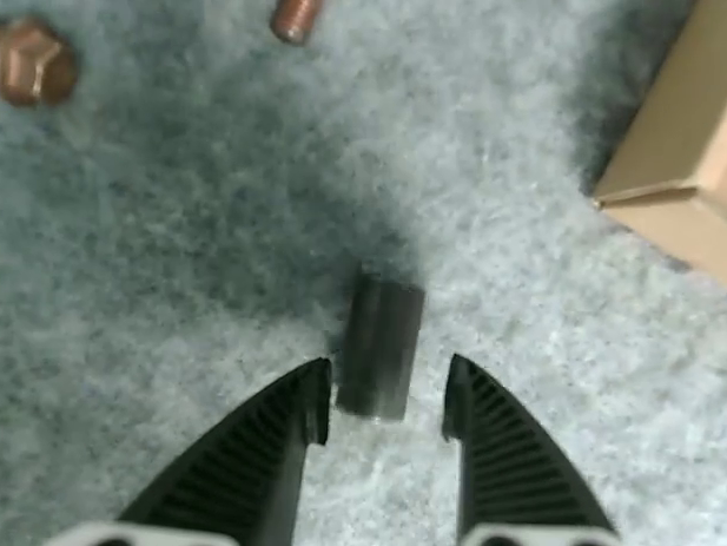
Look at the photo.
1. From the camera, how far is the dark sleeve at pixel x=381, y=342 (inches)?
Around 5.1 inches.
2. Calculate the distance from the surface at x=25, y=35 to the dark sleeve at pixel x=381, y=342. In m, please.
That's roughly 0.108 metres.
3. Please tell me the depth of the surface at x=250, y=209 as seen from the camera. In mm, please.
The surface at x=250, y=209 sits about 139 millimetres away.
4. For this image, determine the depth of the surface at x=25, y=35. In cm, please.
Depth: 12.2 centimetres.
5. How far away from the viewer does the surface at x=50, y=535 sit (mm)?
The depth is 138 millimetres.
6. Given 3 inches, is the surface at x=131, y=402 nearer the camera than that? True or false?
false
